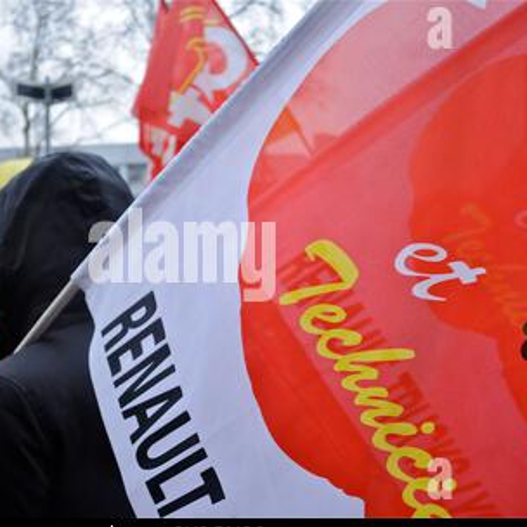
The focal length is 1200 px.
Prompt: what depth is the black hood at column 44, row 238 at
Measure in m.
Response: About 2.77 metres.

Prompt: what depth is the person in black hoodie at column 49, row 375 at
Measure in m.
Response: About 2.60 metres.

Prompt: what depth is the flag pole at column 49, row 314 at
Measure in m.
Response: About 2.59 metres.

Prompt: what depth is pixel column 19, row 415 at
Measure in m.
Response: About 2.55 metres.

